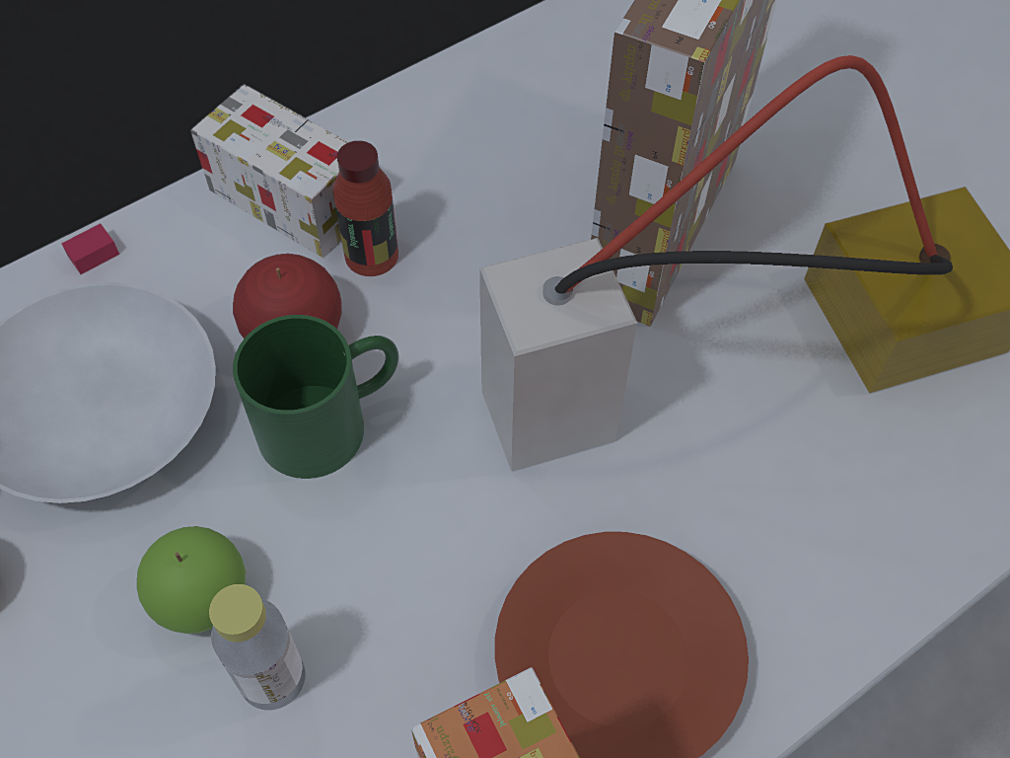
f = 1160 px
**Question:** Roughly how far is the plate at pixel [627, 645] from the box at pixel [272, 166] in the actual scene?
**Answer:** 45.2 cm

**Question:** Quick check: how far is pixel [269, 220] from the bottle at pixel [365, 210]?
**Answer:** 12.5 cm

**Question:** Let me know the depth of pixel [593, 438].
**Answer:** 84.6 cm

